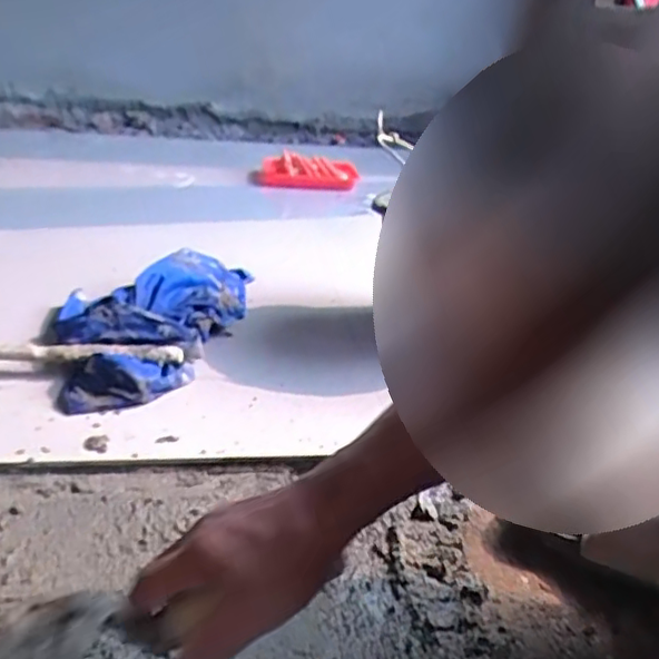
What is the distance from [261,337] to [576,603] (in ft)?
1.714

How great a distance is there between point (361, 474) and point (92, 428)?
43.9cm

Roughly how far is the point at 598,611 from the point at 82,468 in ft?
1.651

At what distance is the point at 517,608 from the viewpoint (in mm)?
578

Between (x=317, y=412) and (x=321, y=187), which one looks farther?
(x=321, y=187)

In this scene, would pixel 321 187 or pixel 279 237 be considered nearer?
pixel 279 237

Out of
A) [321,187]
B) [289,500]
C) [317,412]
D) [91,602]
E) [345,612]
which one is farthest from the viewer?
[321,187]

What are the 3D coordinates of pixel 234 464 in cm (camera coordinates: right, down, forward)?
(-10.0, 14.2, 70.1)

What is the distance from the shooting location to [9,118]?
7.823ft

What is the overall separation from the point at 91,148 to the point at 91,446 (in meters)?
1.489

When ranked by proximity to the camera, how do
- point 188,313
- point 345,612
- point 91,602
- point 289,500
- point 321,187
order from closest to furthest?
point 91,602, point 289,500, point 345,612, point 188,313, point 321,187

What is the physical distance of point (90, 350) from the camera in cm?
81.0

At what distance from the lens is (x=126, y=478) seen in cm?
66.2

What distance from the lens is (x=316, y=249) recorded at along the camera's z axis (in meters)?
1.545

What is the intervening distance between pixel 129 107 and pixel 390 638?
84.42 inches

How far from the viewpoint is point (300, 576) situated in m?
0.361

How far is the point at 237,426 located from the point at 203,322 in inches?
8.61

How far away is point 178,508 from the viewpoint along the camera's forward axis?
0.627m

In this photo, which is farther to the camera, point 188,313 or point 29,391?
point 188,313

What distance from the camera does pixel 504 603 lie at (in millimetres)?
579

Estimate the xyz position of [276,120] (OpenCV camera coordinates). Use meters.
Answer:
(-0.185, -0.729, 2.331)

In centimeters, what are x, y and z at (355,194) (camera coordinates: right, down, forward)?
(6.6, -34.1, 168.1)

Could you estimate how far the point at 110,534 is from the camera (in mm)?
594
